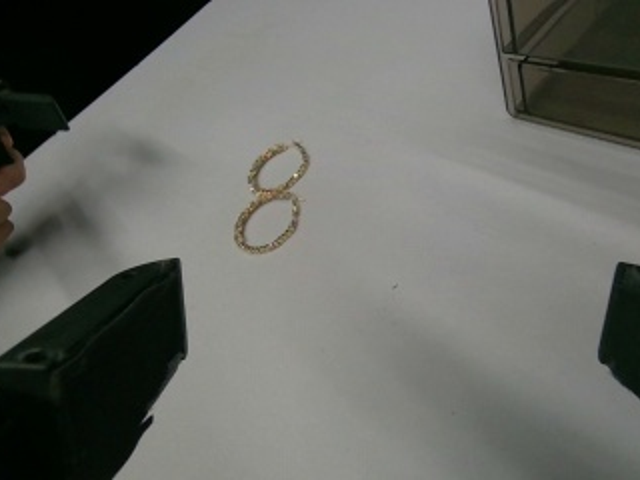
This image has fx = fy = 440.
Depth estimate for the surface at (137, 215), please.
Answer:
Roughly 33.5 centimeters.
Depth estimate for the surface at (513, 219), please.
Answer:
Roughly 18.3 centimeters.
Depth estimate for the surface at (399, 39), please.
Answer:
Roughly 30.7 centimeters.
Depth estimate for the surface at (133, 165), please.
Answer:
Roughly 38.9 centimeters.
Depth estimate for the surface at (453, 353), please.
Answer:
Roughly 16.3 centimeters.
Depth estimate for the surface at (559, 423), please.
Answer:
Roughly 13.3 centimeters.
